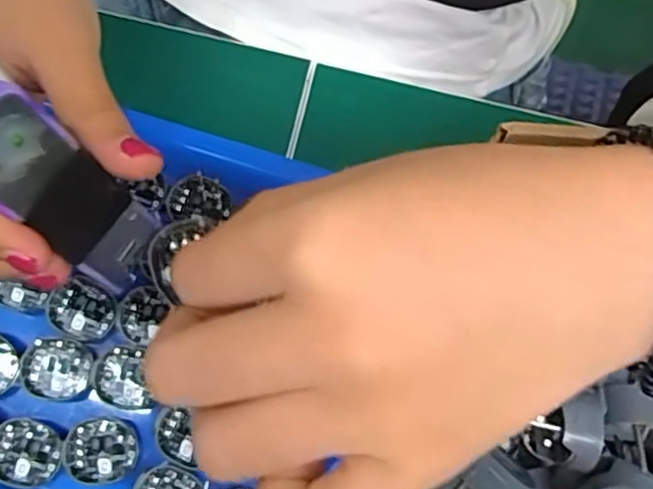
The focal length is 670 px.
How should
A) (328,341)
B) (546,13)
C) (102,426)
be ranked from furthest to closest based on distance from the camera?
(546,13)
(102,426)
(328,341)

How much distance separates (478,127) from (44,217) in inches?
7.46

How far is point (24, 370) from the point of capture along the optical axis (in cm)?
26.4

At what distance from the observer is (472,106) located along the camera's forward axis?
0.993 feet

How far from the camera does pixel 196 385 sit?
0.143 m

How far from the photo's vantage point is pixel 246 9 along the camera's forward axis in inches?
13.59

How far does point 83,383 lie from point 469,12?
264mm

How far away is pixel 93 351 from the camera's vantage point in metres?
0.270

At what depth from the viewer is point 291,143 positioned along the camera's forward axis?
0.315 meters

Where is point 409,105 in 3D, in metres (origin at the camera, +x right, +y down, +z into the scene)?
(0.037, -0.065, 0.312)

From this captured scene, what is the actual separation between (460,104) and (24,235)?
0.666 feet

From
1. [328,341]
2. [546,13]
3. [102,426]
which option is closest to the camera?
[328,341]

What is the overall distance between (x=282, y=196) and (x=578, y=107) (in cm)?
50.7

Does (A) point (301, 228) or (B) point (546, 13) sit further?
(B) point (546, 13)

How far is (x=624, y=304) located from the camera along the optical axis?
5.86 inches

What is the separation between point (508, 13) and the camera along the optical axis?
368mm

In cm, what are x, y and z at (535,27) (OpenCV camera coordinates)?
(11.8, -12.4, 38.6)

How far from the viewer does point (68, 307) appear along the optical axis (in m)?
0.273

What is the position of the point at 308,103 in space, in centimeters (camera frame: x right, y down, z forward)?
(-1.0, -6.8, 32.0)

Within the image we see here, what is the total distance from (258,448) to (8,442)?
163 millimetres

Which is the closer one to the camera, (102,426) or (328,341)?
(328,341)

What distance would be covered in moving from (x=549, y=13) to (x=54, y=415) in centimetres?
33.9
